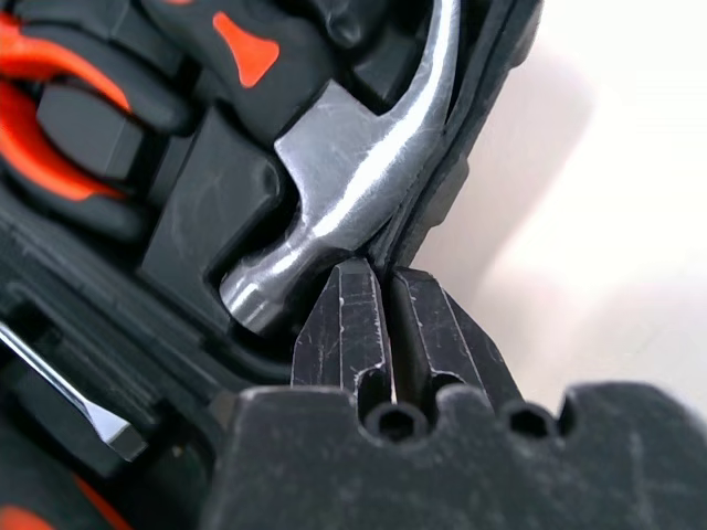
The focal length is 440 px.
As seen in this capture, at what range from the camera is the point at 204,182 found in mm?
121

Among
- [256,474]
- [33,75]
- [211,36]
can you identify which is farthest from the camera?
[33,75]

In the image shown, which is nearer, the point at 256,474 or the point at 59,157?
the point at 256,474

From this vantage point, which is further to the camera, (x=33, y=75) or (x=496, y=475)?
(x=33, y=75)

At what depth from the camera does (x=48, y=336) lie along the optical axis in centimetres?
13.0

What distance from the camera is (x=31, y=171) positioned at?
13.2 cm

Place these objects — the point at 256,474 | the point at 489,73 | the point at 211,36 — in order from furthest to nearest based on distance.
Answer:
1. the point at 211,36
2. the point at 489,73
3. the point at 256,474

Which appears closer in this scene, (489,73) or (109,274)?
(489,73)

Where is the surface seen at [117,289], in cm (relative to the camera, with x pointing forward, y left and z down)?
(12.4, 6.6, 0.8)

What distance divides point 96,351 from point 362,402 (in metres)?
0.098

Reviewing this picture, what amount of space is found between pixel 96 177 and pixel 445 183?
10.6 cm

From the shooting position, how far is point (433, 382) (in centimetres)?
6.3

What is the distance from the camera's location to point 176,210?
4.91 inches

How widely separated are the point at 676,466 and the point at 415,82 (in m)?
0.084

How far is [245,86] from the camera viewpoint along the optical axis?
116 mm

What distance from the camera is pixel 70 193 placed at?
0.431 feet

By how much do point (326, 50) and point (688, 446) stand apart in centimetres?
10.6

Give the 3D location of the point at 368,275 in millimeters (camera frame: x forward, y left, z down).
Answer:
(93, -4, 3)

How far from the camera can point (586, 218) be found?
13.6cm

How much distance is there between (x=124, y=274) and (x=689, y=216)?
171 millimetres

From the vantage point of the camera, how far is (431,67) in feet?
0.316

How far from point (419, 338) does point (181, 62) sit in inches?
4.46

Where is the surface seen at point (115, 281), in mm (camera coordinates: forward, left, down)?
(125, 67, 6)
